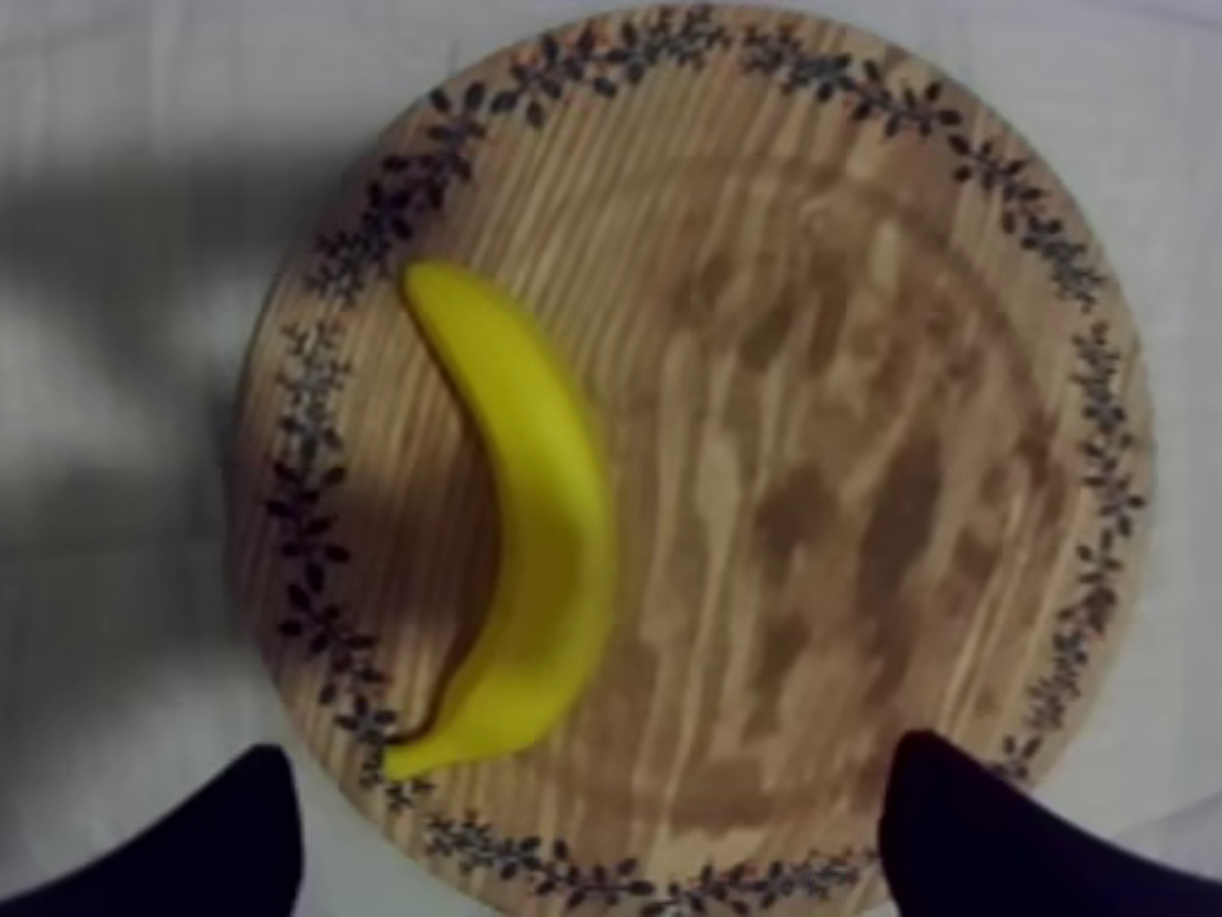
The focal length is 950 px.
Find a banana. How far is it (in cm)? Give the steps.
Position in the image: (530, 664)
Endpoints: (498, 753), (514, 302)
Apparent size = √((514 - 498)² + (753 - 302)²) = 451 px
Real size ≈ 15.2 cm
Depth = focal length · real size / apparent size = 950 · 15.2 / 451 = 32.0 cm
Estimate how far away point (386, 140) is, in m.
0.298
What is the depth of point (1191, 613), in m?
0.388
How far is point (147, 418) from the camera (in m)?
0.298
